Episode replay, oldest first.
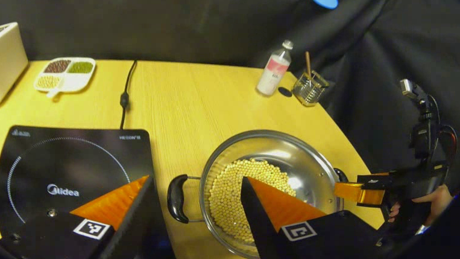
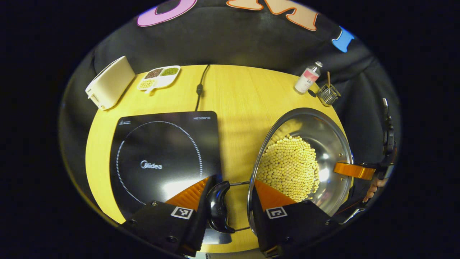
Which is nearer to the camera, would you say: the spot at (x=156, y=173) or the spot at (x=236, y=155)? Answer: the spot at (x=156, y=173)
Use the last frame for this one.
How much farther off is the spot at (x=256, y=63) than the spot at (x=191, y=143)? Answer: 212 mm
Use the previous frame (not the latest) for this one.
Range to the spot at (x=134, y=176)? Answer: 239 mm
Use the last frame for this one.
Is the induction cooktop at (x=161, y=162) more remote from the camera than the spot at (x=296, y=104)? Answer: no
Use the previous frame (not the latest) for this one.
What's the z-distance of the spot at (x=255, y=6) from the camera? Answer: 444 mm
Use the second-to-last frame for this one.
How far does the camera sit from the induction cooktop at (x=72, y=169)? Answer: 199 mm
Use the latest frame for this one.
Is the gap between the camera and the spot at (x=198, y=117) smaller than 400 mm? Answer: yes
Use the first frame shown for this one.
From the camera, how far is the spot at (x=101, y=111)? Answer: 334 mm
